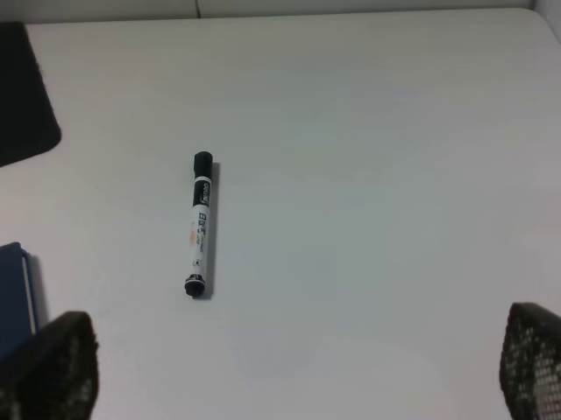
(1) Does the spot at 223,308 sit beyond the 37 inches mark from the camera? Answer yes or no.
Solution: no
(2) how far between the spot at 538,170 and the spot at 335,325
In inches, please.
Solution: 9.8 inches
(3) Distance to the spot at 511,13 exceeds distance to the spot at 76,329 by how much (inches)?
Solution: 21.3 inches
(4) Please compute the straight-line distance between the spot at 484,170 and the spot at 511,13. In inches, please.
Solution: 10.9 inches
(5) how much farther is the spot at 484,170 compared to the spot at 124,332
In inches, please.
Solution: 3.8 inches
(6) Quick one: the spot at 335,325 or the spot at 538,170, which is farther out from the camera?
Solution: the spot at 538,170
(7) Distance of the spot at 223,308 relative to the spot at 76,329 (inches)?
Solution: 11.6 inches
